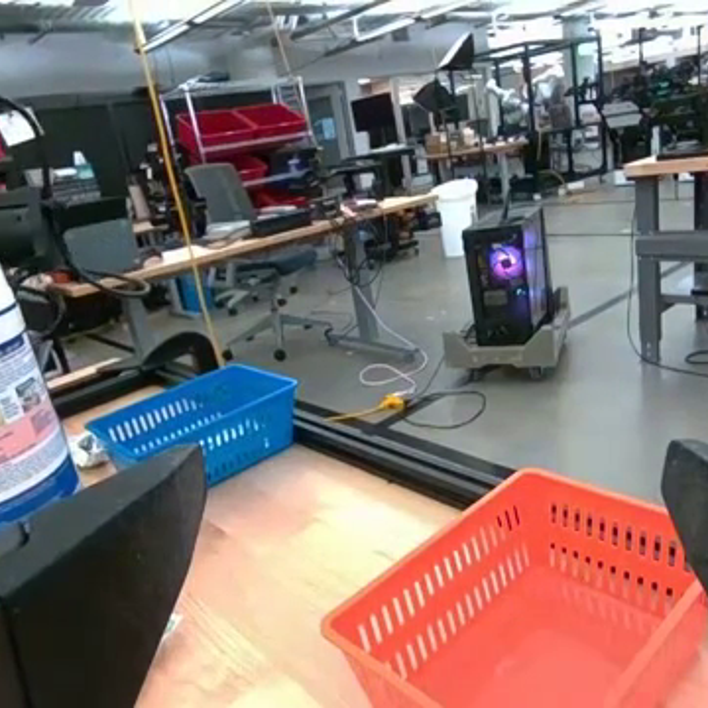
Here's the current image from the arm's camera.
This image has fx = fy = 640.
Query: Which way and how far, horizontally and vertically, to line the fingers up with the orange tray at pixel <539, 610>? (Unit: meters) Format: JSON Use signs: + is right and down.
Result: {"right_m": 0.076, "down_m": 0.184}
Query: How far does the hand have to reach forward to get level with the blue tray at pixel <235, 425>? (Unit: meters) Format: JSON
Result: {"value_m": 0.365}
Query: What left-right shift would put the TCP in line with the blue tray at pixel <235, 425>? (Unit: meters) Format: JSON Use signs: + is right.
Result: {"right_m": -0.122}
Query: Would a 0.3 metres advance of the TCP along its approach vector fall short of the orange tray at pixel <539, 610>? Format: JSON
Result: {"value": false}
